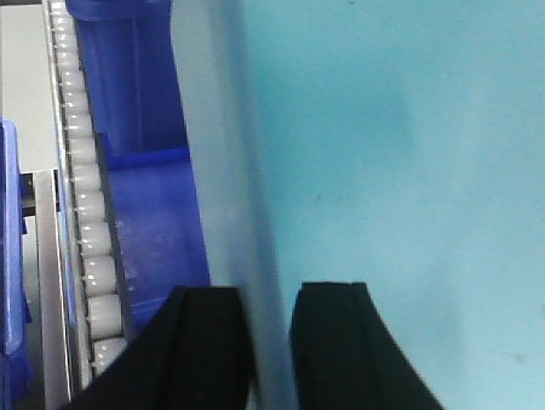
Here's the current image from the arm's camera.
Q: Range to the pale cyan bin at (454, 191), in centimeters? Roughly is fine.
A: Maybe 21 centimeters.
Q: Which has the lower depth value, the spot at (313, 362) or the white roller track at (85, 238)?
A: The spot at (313, 362), by the look of it.
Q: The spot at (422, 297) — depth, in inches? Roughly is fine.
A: Around 8 inches.
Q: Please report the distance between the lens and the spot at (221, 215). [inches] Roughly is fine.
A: It's about 6 inches away.
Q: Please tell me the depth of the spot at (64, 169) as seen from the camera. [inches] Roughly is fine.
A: The depth is 22 inches.
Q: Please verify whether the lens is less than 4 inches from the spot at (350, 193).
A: no
